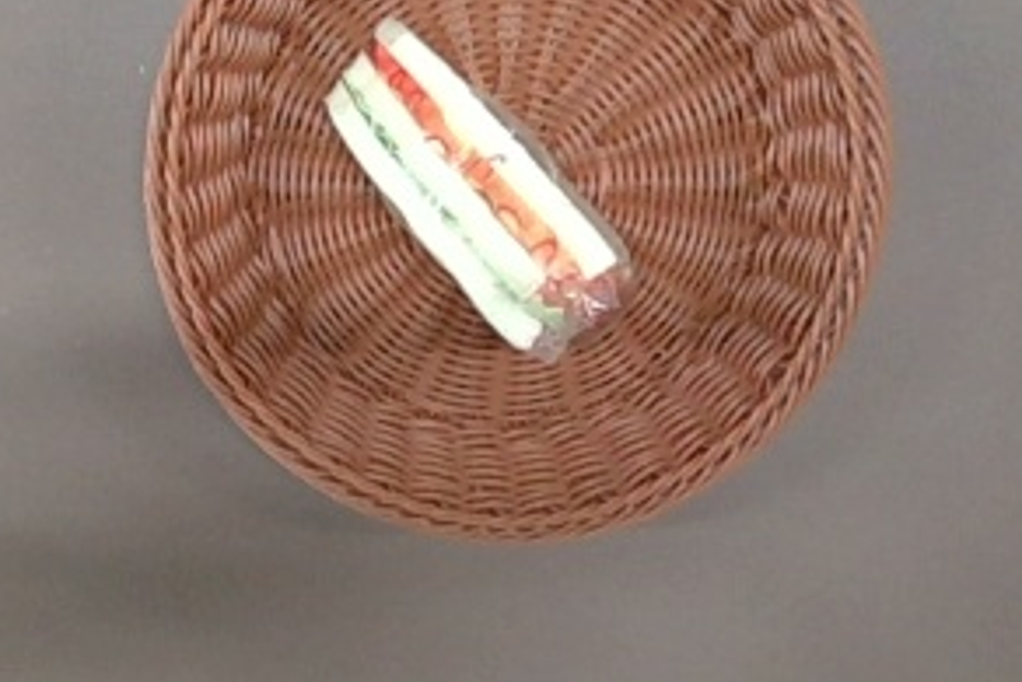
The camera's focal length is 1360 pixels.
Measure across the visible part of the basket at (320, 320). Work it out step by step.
True size: about 29.0 cm
Opposite edges: (145, 167), (887, 167)
Size in the image = 887 - 145 = 742 px
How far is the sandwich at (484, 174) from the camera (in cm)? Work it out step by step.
True size: about 5.2 cm
Opposite edges: (415, 235), (523, 141)
Size in the image = sqrt((523 - 415)^2 + (235 - 141)^2) = 143 px
Depth = focal length * true size / size in the image = 1360 * 5.2 / 143 = 49.5 cm
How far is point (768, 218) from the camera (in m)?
0.57
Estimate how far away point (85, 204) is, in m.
0.59
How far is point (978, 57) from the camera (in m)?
0.57
